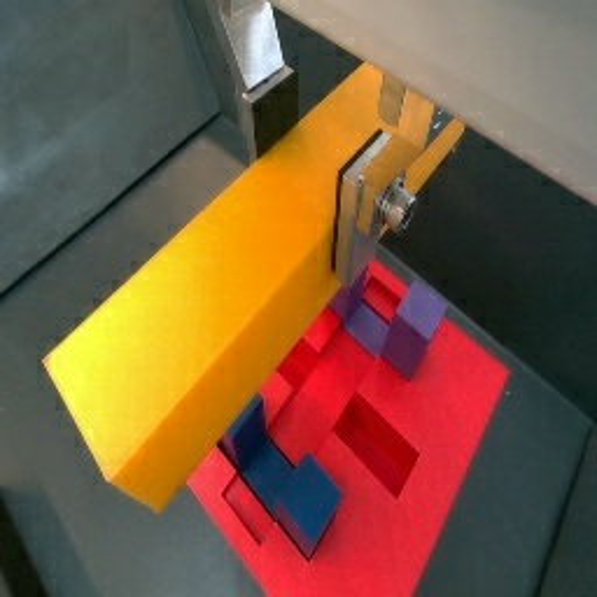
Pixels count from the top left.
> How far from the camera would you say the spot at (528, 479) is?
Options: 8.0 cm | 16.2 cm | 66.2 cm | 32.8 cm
32.8 cm
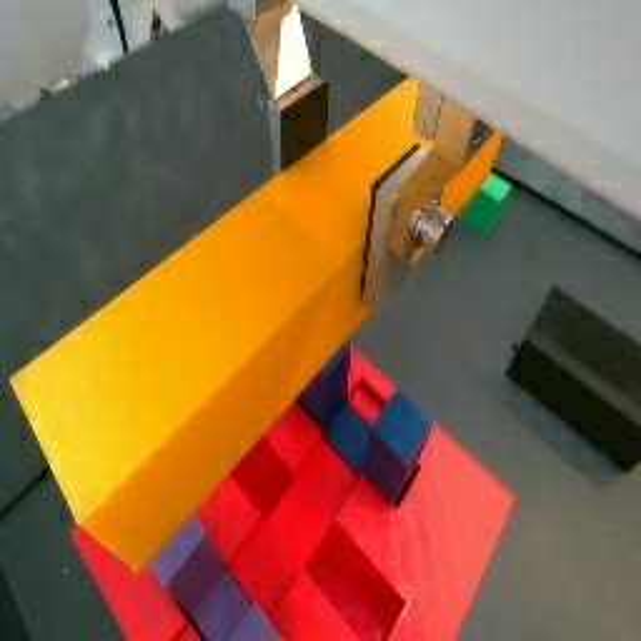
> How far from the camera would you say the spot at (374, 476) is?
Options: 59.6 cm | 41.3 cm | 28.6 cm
28.6 cm
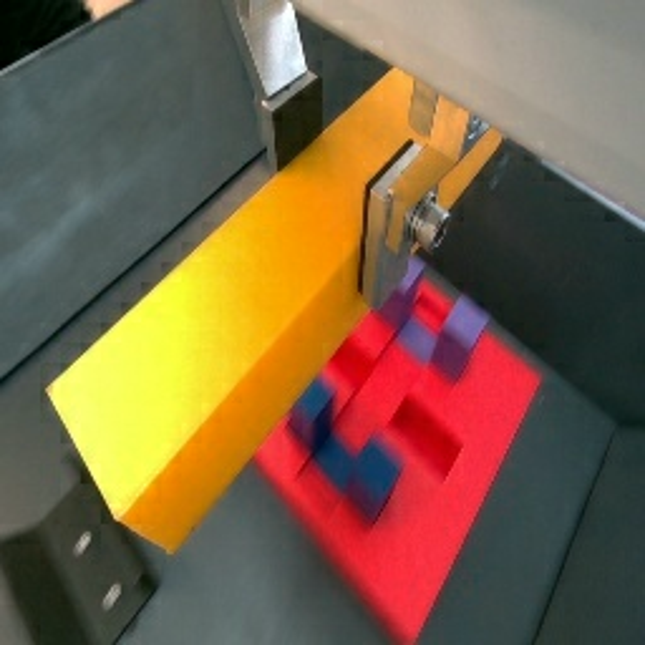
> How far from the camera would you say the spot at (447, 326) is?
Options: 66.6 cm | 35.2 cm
35.2 cm
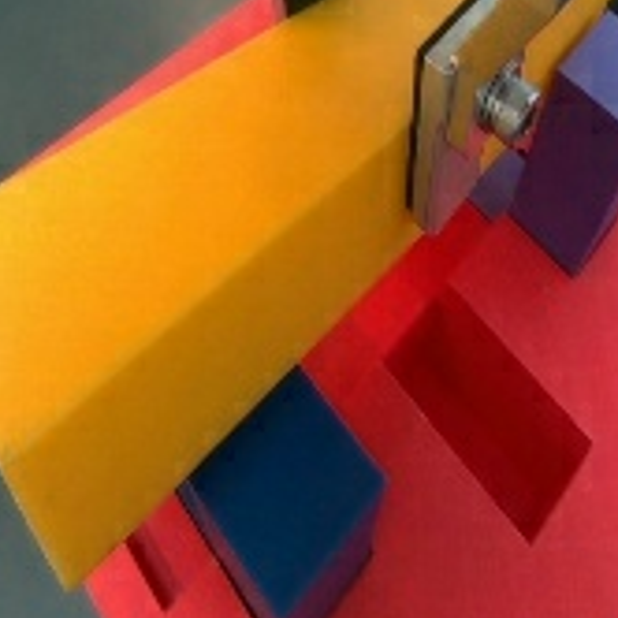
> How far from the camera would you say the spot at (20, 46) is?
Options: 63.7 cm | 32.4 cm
32.4 cm
